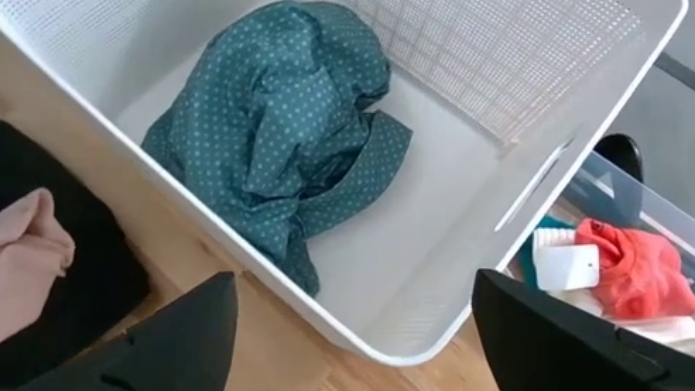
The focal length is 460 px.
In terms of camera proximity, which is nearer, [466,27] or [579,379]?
[579,379]

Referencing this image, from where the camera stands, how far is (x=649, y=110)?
162.9 cm

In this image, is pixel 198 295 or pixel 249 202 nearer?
pixel 198 295

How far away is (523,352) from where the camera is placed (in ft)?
0.280

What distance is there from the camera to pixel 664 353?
0.068 m

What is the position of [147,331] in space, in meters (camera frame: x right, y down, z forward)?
(-0.032, 0.022, 0.071)

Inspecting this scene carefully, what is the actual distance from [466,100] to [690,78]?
1674 mm

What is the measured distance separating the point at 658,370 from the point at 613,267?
35.8cm

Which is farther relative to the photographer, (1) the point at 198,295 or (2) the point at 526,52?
(2) the point at 526,52

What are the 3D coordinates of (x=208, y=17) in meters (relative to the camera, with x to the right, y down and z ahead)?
(-0.148, -0.189, 0.482)

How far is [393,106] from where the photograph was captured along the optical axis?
19.43 inches

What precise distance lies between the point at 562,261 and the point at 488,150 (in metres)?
0.148

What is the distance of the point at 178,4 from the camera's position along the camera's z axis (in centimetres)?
43.9

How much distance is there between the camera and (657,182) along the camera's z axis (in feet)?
4.985

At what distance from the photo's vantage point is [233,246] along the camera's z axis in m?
0.222

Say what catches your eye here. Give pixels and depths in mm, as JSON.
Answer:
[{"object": "teal cloth", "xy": [276, 117], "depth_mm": 333}]

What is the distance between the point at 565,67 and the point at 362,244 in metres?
0.225

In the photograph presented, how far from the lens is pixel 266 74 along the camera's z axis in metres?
0.345
